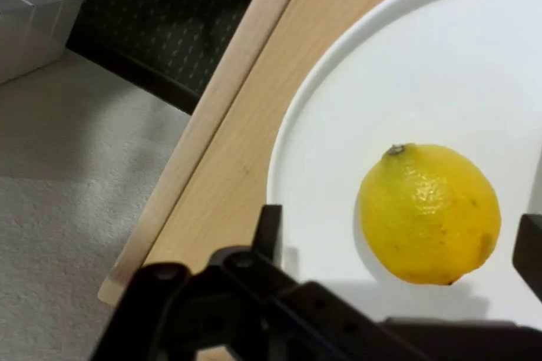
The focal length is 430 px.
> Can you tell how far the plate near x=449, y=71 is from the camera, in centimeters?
It's 22.4 centimeters away.
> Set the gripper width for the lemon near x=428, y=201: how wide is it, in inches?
It measures about 2.6 inches.
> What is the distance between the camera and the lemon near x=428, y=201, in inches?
The camera is 7.6 inches from the lemon near x=428, y=201.
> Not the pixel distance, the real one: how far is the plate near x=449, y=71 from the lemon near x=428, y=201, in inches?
~3.0 inches
